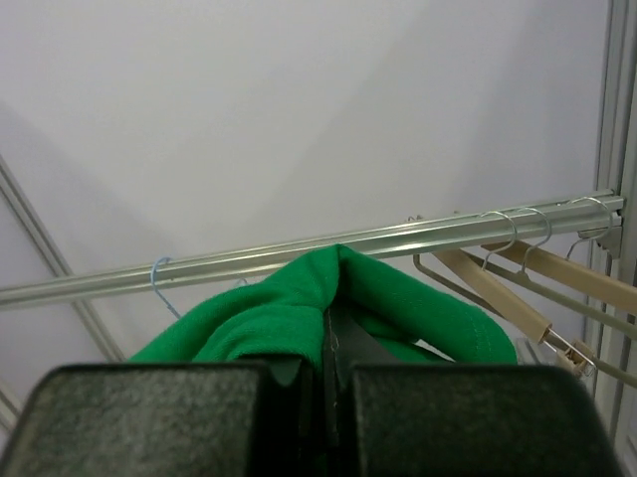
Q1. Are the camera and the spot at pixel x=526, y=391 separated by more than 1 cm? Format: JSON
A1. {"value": true}

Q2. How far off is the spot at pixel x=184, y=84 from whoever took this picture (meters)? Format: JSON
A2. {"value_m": 0.706}

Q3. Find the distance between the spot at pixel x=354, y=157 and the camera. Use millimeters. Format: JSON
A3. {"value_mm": 731}

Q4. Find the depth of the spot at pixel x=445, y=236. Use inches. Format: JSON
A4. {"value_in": 17.1}

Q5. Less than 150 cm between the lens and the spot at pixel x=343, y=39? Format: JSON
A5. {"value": true}

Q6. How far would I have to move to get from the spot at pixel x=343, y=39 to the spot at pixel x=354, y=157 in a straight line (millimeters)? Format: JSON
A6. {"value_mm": 200}

